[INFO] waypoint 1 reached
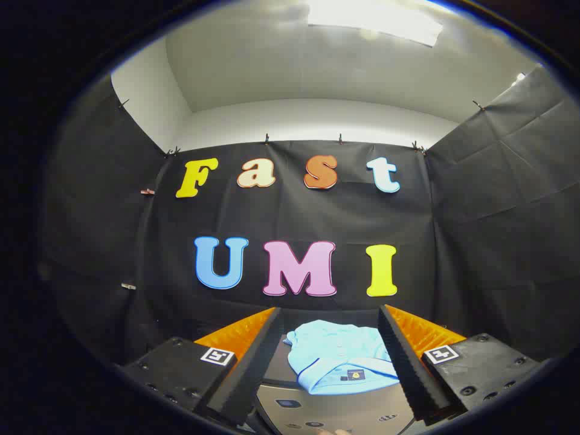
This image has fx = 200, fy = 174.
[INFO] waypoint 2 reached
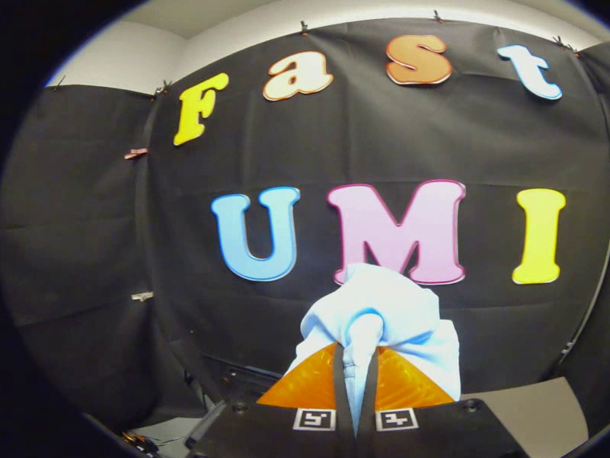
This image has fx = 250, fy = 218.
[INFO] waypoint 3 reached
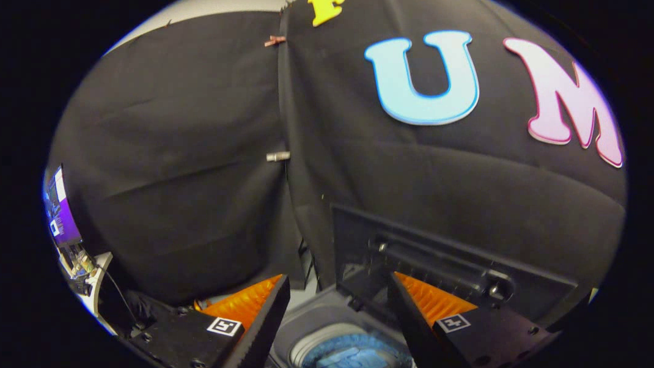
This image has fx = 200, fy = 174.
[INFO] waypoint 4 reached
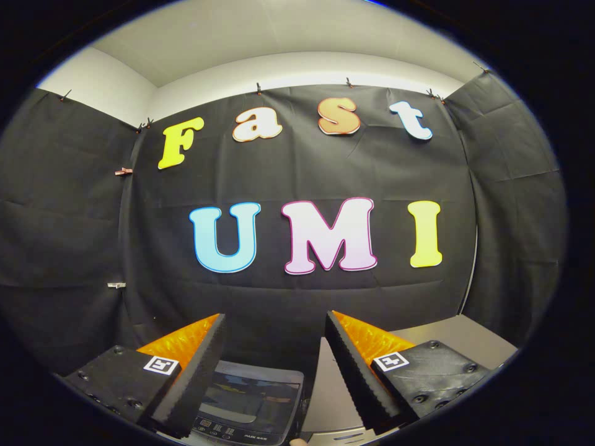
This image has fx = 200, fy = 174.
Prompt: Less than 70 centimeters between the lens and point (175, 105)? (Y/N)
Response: N

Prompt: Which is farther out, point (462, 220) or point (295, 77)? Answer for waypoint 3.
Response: Point (295, 77)

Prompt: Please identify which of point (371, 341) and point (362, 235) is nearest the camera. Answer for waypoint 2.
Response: Point (371, 341)

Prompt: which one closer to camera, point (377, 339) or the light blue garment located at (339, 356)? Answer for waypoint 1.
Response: The light blue garment located at (339, 356)

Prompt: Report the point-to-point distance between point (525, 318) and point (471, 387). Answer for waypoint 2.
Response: Approx. 33.7 centimeters

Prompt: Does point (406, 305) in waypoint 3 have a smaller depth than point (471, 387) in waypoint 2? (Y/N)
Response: Y

